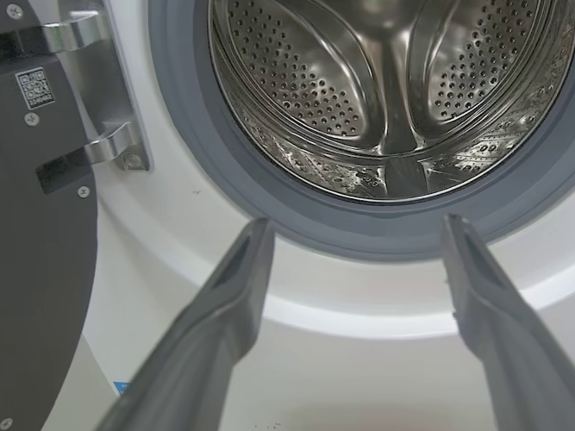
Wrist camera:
**Range to the surface at (x=391, y=78)? I need it in centimeters. Round it. Answer in a sentence.**
Seen from the camera, the surface at (x=391, y=78) lies at a depth of 66 cm.

**Along the viewing direction, how far away is the surface at (x=121, y=219)? I need it in centimeters. Round it. Answer in a sentence.**
From the lens, the surface at (x=121, y=219) is about 37 cm away.

**Find the distance between the surface at (x=547, y=184) and the camera. I need it in centimeters. Round it. Answer in a sentence.**
From where the picture was taken, the surface at (x=547, y=184) is about 30 cm away.

**How far away does the surface at (x=194, y=198) sit from the point where this was shot? I need it in centimeters. Round it. Answer in a sentence.**
The distance from the camera to the surface at (x=194, y=198) comes out to 37 cm.

**How far does the camera sit from the surface at (x=184, y=279)? I need it in centimeters. Round it. Answer in a sentence.**
The distance from the camera to the surface at (x=184, y=279) is 40 cm.

**Give me the direct distance from the surface at (x=121, y=219) to the surface at (x=547, y=184). I need it in centimeters. Round it. Answer in a sentence.**
From the surface at (x=121, y=219) to the surface at (x=547, y=184) it is 34 cm.

**Could you check if the surface at (x=9, y=215) is closer to the camera than 20 cm?**
No.

**Now find how far the surface at (x=194, y=198) is from the surface at (x=391, y=78). I need it in centimeters. Round it. Answer in a sentence.**
The distance from the surface at (x=391, y=78) to the surface at (x=194, y=198) is 43 cm.

